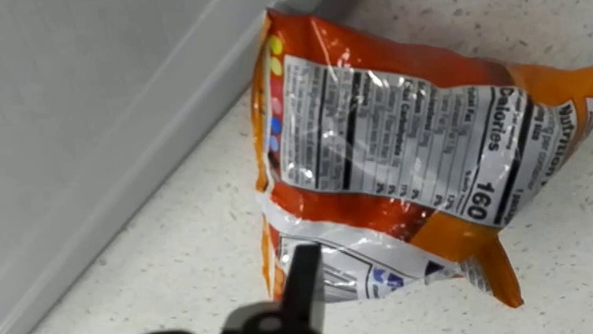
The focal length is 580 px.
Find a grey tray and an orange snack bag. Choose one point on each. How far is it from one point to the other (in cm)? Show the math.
Grey tray: at (3, 118), depth ≈ 19.1 cm
Orange snack bag: at (405, 142), depth ≈ 16.9 cm
Gap in the image plane ≈ 13.2 cm
Depth gap = 19.1 - 16.9 = 2.2 cm
Total distance = √(gap in the image plane² + depth gap²) = √(13.2² + 2.2²) = 13.4 cm
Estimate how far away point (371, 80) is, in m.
0.16
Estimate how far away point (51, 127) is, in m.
0.20
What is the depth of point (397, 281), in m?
0.19
